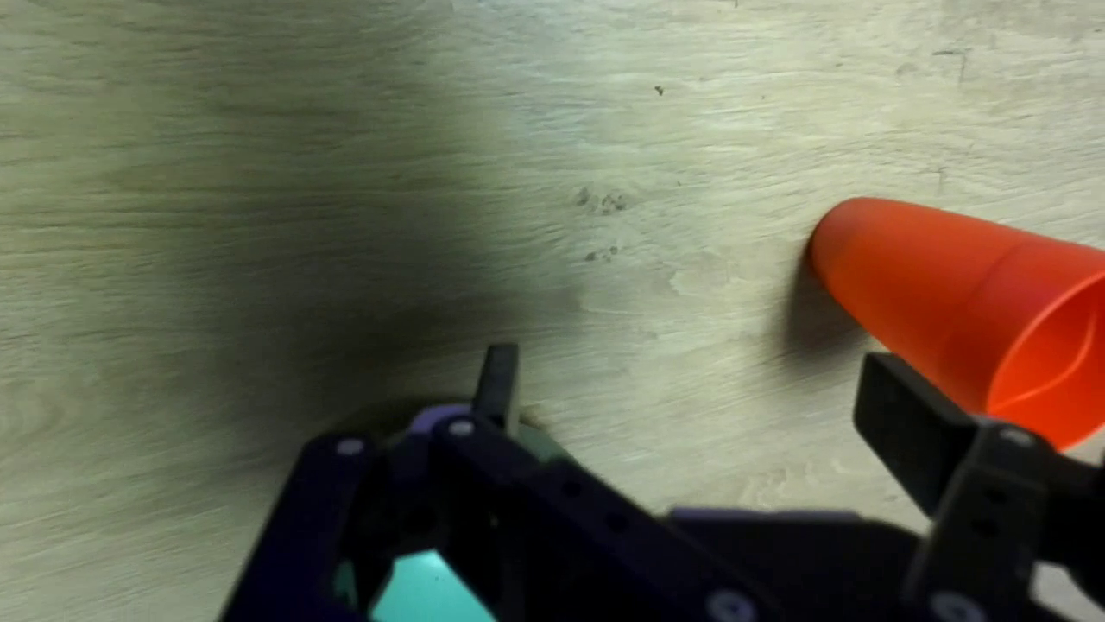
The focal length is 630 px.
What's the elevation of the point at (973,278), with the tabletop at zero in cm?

~9.7 centimetres

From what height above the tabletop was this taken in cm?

~27.2 centimetres

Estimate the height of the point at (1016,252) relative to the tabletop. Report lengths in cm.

~10.0 centimetres

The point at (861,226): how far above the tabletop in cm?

~2.7 centimetres

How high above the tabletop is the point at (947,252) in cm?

~7.8 centimetres

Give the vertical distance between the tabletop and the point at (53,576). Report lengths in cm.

~0.0 centimetres

